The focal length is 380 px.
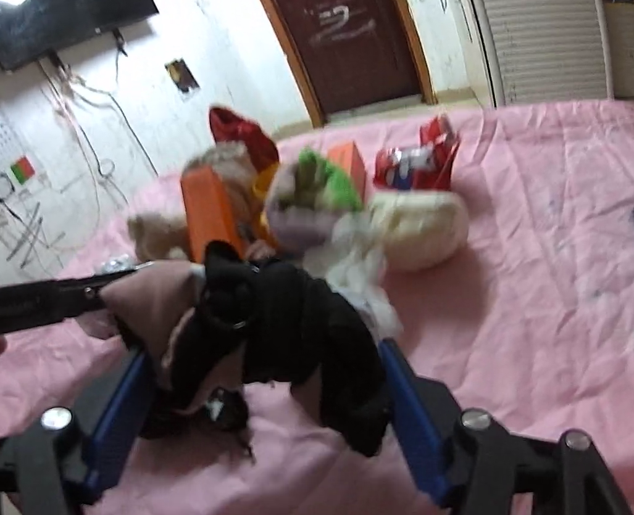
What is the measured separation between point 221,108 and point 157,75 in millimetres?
1585

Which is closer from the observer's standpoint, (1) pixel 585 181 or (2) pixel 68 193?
(1) pixel 585 181

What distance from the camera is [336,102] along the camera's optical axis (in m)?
2.567

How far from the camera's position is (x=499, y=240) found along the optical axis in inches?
7.46

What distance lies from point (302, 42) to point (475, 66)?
1.176m

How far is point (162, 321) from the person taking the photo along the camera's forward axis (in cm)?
9.9

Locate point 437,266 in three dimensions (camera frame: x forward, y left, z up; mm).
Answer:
(191, -63, -5)

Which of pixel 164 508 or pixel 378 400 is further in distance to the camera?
pixel 164 508

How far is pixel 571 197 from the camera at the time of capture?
0.191m

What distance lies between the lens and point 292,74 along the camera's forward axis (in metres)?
2.420

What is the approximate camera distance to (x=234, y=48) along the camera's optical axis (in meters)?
2.281

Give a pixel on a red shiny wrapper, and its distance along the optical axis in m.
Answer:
(420,160), 0.223 m

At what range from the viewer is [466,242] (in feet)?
0.648

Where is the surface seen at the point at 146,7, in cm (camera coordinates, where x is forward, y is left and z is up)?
(134.4, 74.5, 116.4)

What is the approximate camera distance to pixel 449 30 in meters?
2.014

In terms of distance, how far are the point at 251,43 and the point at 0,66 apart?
1.883 metres

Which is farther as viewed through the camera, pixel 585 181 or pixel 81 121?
pixel 81 121

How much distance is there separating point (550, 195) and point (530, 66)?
6.289 ft
